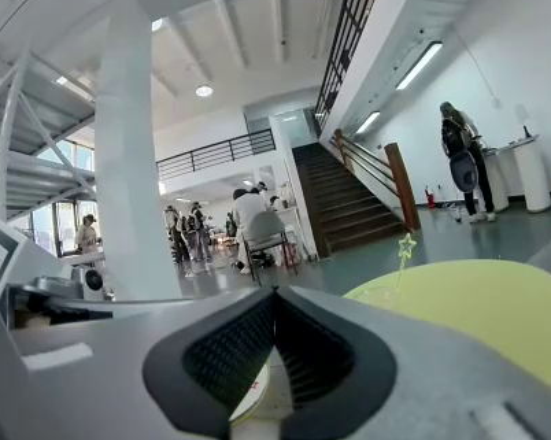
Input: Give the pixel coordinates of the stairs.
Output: (343, 202)
